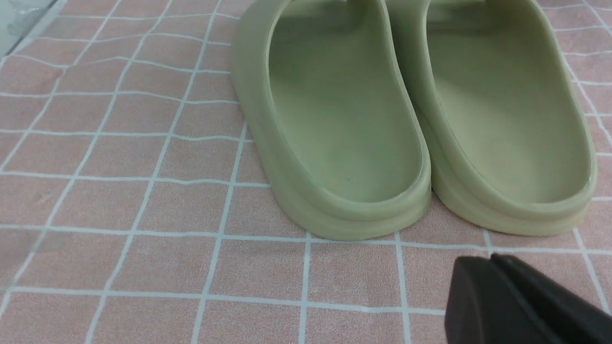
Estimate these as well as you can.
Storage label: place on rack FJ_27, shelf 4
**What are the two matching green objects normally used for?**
wearing on the feet

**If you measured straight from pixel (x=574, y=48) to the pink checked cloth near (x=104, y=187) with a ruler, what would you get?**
371 millimeters

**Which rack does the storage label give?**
The storage label gives rack FJ_27.

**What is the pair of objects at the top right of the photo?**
a pair of slippers

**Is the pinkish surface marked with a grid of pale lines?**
Yes, pale lines cross the pinkish surface in a grid.

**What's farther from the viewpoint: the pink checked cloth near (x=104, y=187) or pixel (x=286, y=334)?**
the pink checked cloth near (x=104, y=187)

